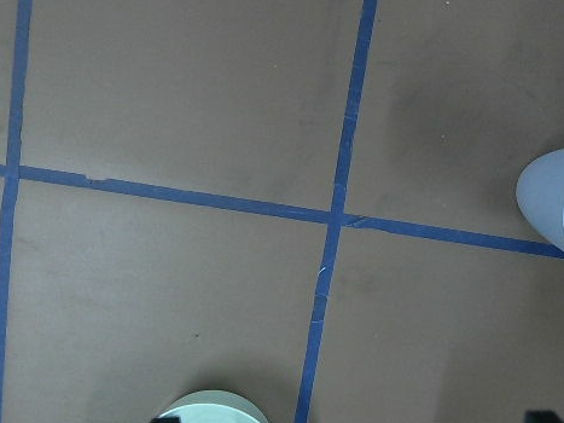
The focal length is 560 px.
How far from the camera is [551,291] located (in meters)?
0.433

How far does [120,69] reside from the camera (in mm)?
413

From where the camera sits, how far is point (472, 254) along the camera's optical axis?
0.430 metres

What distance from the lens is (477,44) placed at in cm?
40.5

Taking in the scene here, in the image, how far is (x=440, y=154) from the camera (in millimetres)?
418

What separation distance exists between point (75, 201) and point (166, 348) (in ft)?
0.438

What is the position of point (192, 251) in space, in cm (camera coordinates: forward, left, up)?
(43.4, 6.8, -3.1)

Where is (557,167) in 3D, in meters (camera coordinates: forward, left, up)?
(0.356, -0.178, 0.029)

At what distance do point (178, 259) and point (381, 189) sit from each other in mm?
164

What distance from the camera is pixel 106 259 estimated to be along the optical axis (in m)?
0.435

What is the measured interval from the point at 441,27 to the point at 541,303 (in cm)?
22.8

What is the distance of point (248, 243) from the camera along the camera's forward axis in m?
0.432

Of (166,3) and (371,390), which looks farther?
(371,390)

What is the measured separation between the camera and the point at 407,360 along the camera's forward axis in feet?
1.458

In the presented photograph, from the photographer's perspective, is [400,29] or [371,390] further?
[371,390]

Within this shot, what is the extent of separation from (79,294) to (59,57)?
0.177 m

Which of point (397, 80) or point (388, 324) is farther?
point (388, 324)

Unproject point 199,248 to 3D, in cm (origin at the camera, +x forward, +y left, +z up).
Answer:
(43.3, 6.3, -2.8)

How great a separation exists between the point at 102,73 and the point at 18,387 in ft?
0.839

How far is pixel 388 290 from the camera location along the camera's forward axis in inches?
17.15

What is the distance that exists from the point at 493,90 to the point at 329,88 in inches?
4.78
